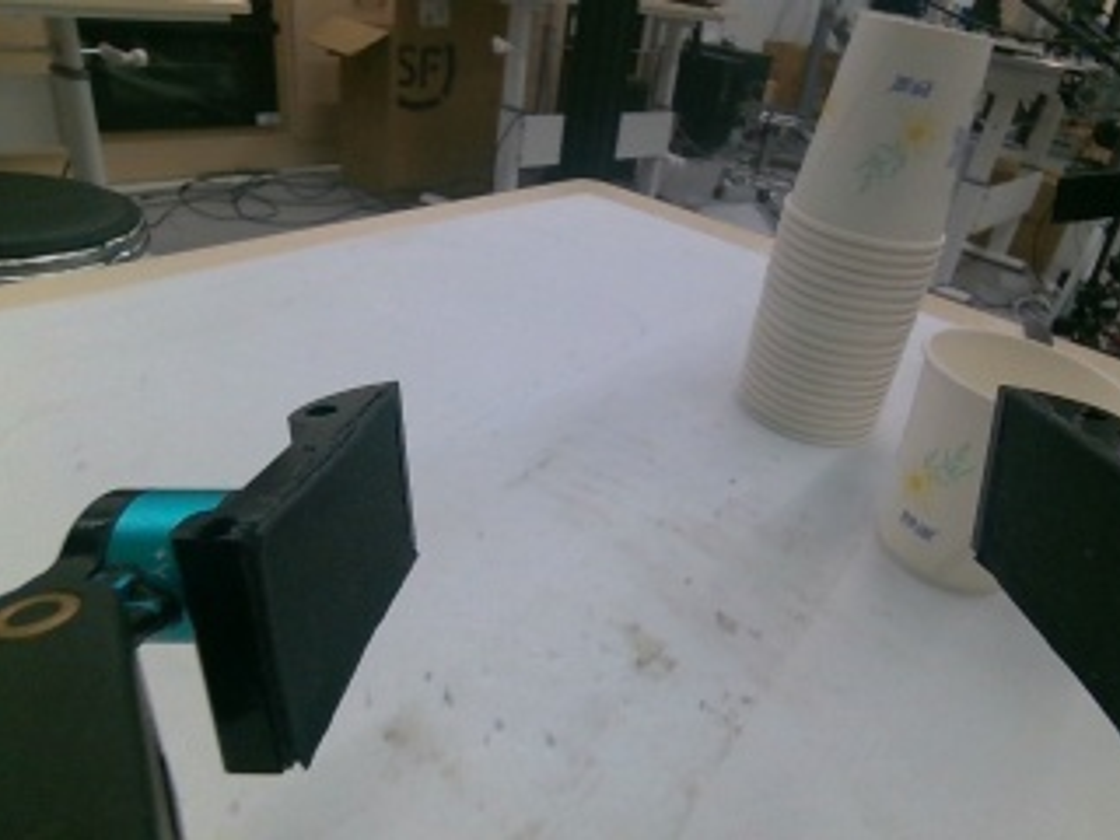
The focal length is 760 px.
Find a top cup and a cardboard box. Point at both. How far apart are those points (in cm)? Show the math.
Top cup: pixel (876, 180), depth ≈ 30.2 cm
Cardboard box: pixel (411, 43), depth ≈ 230.0 cm
Offset across the image ≈ 129.1 cm
Depth offset = 230.0 − 30.2 = 199.8 cm
Straight-line distance = √(offset across the image² + depth offset²) = √(129.1² + 199.8²) = 237.9 cm
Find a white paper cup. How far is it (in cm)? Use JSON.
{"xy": [978, 358], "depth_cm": 29.2}
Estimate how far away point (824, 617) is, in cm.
25.9
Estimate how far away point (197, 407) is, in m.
0.303
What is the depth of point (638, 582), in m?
0.259
